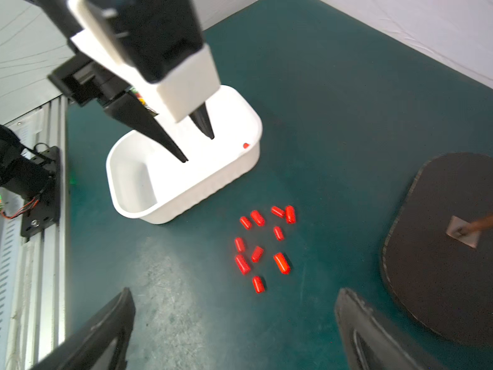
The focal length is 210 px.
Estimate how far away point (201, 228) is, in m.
0.34
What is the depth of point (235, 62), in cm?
54.3
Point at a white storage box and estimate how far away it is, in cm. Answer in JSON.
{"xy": [156, 186], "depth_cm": 39.7}
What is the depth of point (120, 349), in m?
0.09
